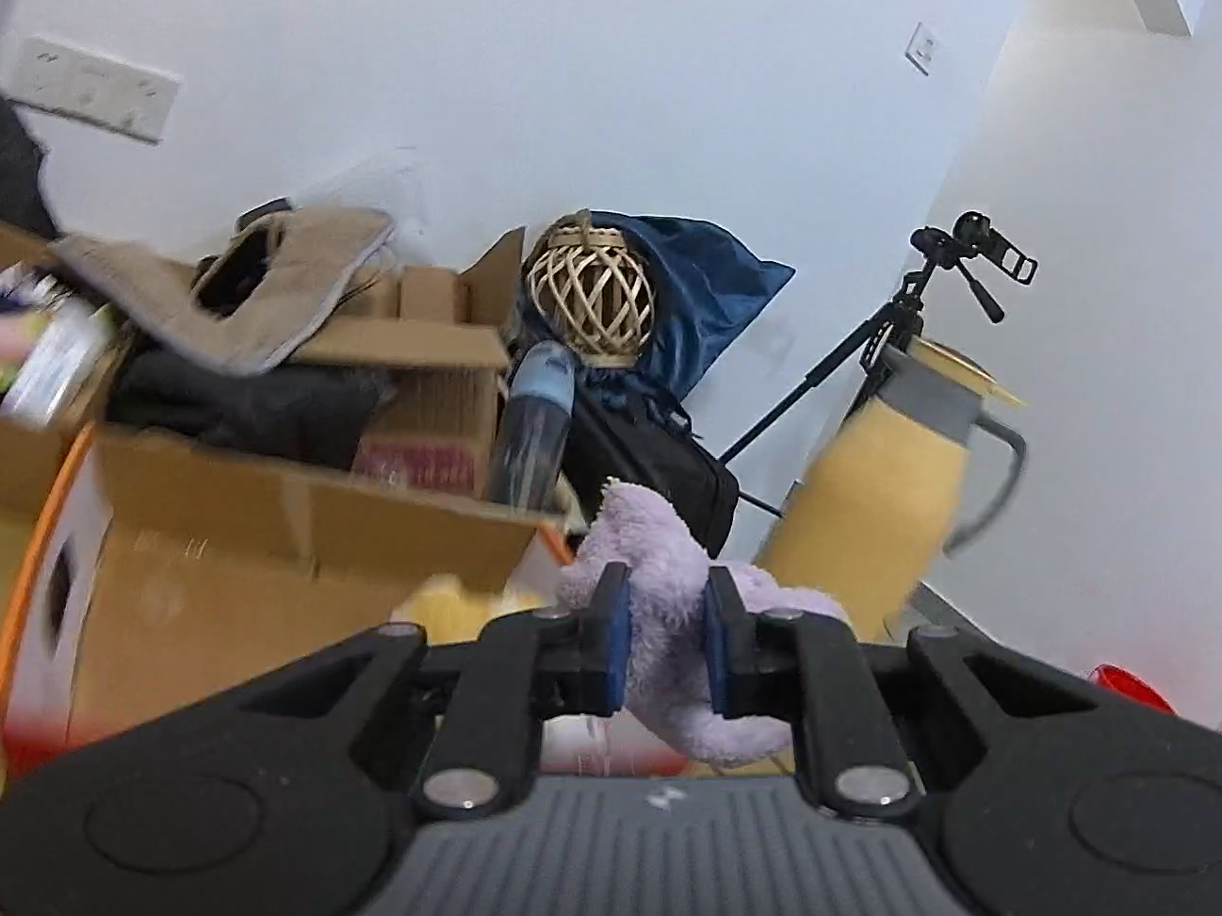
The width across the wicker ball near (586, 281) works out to 152 millimeters.
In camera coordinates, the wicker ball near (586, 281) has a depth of 957 millimeters.
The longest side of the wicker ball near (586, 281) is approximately 214 millimeters.
